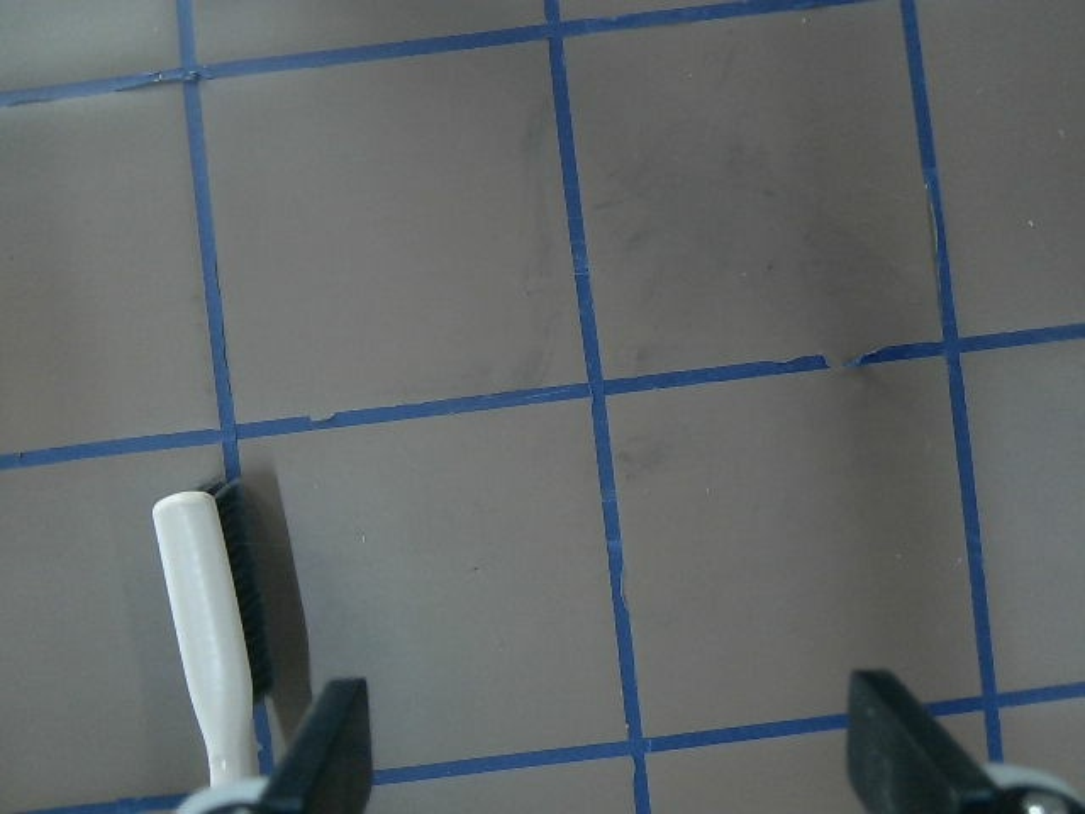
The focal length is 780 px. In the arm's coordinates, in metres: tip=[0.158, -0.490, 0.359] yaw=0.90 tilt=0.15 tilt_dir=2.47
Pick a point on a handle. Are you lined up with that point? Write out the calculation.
Handle: pixel (187, 516)
Spot straight below the gripper: (567, 525)
Gap right in the image ≈ -0.225 m
Gap up in the image ≈ 0.014 m
Image right, in the arm's axes = (cos(yaw), sin(yaw)) = (cos(0.90), sin(0.90)) = (0.622, 0.783)
Image up, in the arm's axes = (-sin(yaw), cos(yaw)) = (-0.783, 0.622)
Move = gap right · image right + gap up · image up = -0.225 · (0.622, 0.783) + 0.014 · (-0.783, 0.622) = (-0.151, -0.167) m
Goal = tip + move = (0.158, -0.490) + (-0.151, -0.167) = (0.007, -0.657) m
Distance to move = √((-0.151)² + (-0.167)²) = 0.225 m
Lined up (within 0.02 m)? 0.225 ≥ 0.02, so no
